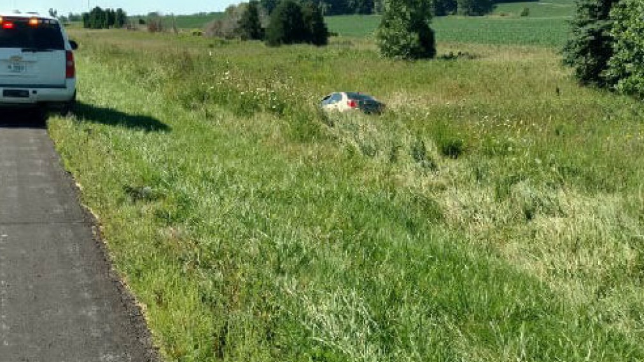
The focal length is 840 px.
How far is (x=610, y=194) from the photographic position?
1002cm

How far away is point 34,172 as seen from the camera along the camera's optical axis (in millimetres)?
10699

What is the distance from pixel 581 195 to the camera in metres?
9.58

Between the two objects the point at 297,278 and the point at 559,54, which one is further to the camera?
the point at 559,54

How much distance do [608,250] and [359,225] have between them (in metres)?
2.19

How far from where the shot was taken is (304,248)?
6778mm

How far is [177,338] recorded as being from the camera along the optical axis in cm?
495

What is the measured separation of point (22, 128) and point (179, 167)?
6.07m

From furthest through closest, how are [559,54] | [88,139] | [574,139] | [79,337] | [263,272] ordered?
[559,54] > [574,139] > [88,139] > [263,272] > [79,337]

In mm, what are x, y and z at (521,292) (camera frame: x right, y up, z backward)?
(1423, -798, -6004)

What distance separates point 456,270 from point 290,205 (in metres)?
2.45

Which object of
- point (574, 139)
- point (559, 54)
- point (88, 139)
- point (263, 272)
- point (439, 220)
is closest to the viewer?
point (263, 272)

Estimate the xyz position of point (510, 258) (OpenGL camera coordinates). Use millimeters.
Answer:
(1658, -683, -7421)

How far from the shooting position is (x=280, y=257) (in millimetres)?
6511

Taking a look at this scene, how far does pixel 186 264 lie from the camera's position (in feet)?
20.7

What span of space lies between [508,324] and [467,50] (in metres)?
58.0

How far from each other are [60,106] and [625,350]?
42.0 ft

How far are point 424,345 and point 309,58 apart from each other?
46.7m

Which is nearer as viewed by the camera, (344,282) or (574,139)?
(344,282)

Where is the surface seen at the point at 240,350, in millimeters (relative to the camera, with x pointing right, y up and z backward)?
(-451, -936, -4626)

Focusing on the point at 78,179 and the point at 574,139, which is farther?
the point at 574,139

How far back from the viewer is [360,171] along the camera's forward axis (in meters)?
11.4

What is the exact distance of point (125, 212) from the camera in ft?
26.0
